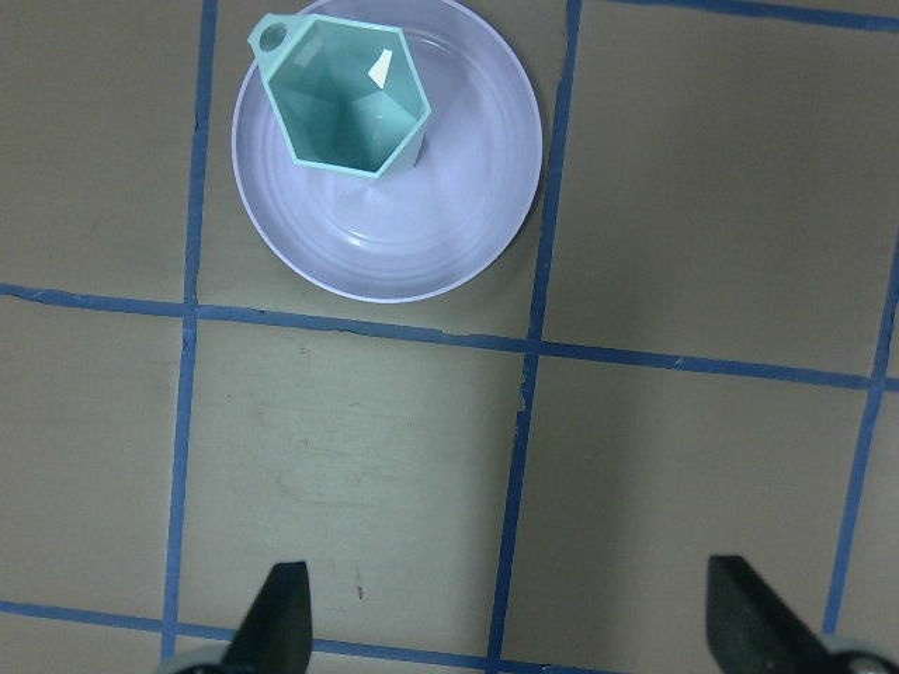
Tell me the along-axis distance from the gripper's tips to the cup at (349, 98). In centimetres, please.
About 29.2cm
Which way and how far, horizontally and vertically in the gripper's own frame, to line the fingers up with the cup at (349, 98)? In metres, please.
Left: 0.083m / up: 0.185m
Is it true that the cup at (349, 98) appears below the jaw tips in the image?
No
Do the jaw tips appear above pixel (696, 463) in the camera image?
No
